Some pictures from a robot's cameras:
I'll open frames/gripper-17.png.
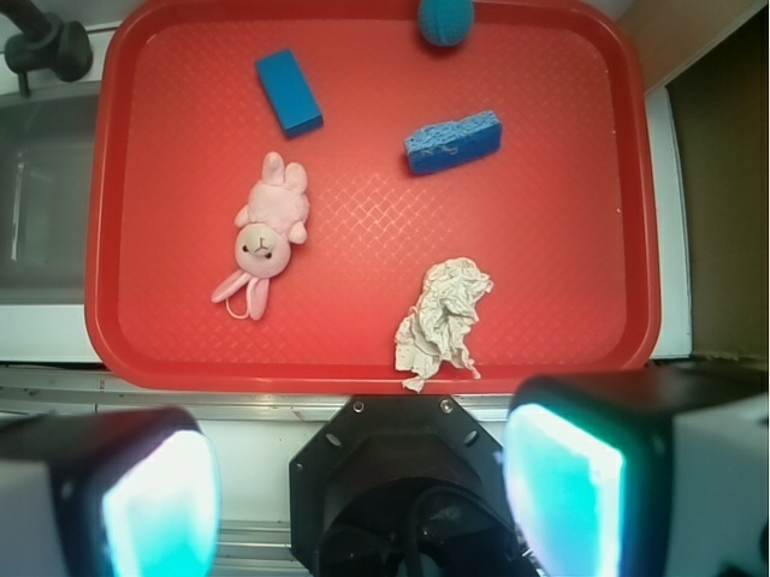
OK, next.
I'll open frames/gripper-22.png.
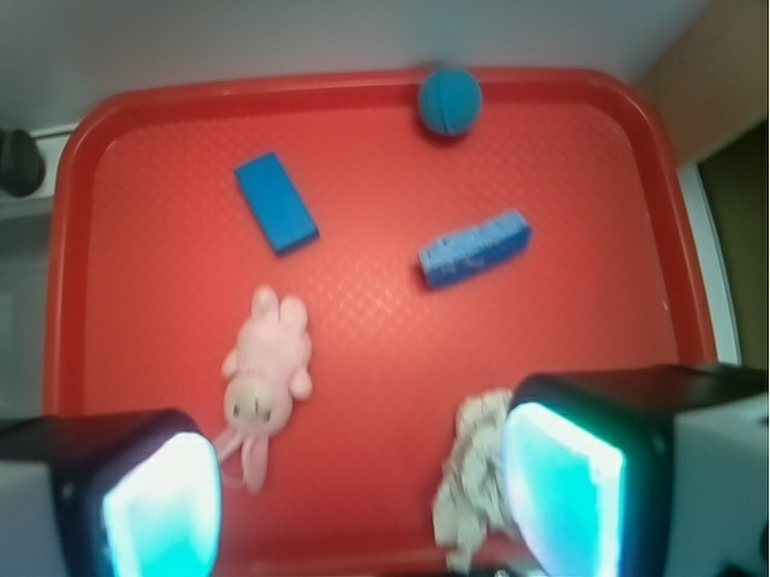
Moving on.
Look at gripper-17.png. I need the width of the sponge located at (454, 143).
3.1 centimeters
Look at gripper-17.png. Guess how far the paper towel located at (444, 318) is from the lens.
26.4 centimeters
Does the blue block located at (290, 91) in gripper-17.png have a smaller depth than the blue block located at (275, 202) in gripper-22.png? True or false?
false
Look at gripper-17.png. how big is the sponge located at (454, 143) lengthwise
7.0 centimeters
